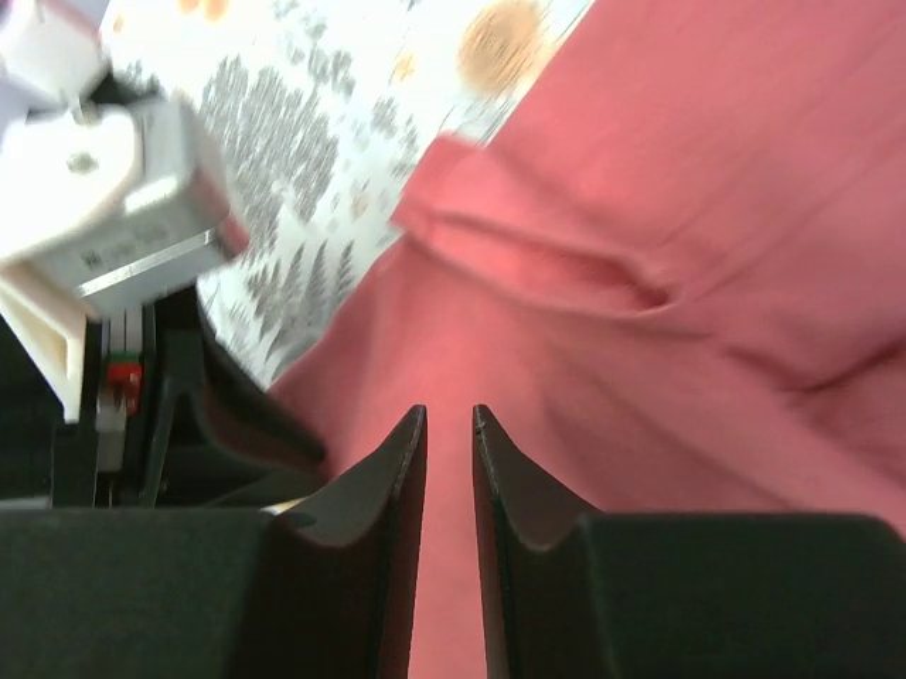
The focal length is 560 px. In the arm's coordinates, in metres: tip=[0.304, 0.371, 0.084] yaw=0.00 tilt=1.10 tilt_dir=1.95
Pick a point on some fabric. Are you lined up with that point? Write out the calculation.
Fabric: at (658, 275)
Going straight down, the gripper lands at: (544, 414)
Error right in the picture: about 0.042 m
Error up in the picture: about 0.043 m
Picture right, in the arm's axes = (cos(yaw), sin(yaw)) = (cos(0.00), sin(0.00)) = (1.000, 0.000)
Picture up, in the arm's axes = (-sin(yaw), cos(yaw)) = (0.000, 1.000)
Move = error right * picture right + error up * picture up = 0.042 * (1.000, 0.000) + 0.043 * (0.000, 1.000) = (0.042, 0.043) m
New position = tip + move = (0.304, 0.371) + (0.042, 0.043) = (0.346, 0.414) m
Distance to move = sqrt(0.042^2 + 0.043^2) = 0.060 m
Lined up (within 0.02 m)? 0.060 >= 0.02, so no
